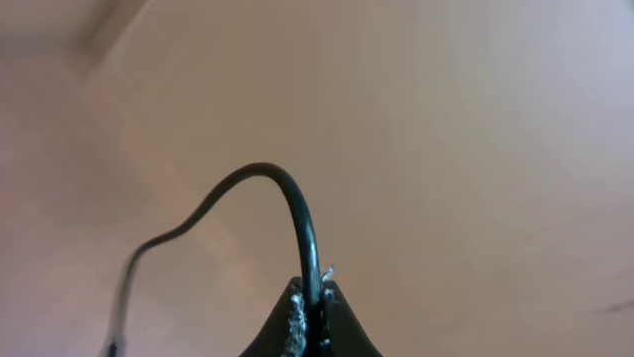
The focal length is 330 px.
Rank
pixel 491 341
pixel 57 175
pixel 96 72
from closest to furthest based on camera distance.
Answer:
1. pixel 57 175
2. pixel 491 341
3. pixel 96 72

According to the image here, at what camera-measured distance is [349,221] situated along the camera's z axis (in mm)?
583

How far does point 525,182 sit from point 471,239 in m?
0.12

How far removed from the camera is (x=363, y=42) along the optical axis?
487 millimetres

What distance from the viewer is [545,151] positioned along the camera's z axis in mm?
440

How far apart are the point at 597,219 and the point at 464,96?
0.25m

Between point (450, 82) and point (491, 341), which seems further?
point (491, 341)

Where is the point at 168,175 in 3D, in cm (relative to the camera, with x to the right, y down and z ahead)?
(-30.3, -0.6, 66.3)

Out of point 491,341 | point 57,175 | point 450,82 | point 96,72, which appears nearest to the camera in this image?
point 450,82

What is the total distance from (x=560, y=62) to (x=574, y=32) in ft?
0.12

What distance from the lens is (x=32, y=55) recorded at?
57.6 centimetres

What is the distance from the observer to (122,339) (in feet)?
1.48

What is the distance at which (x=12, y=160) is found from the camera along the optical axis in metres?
0.47

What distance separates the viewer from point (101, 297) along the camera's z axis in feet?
1.51

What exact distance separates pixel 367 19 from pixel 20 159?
55.1 cm

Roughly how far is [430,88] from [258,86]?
0.28 m

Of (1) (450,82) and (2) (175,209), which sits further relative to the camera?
(2) (175,209)

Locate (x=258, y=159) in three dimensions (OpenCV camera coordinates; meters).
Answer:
(-0.107, -0.035, 0.599)

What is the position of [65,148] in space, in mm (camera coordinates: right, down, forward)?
(-418, -50, 536)

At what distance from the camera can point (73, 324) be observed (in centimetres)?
41.8

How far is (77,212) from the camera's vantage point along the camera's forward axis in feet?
1.63

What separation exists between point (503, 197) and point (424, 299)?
0.750 ft

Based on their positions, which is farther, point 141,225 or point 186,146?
point 186,146
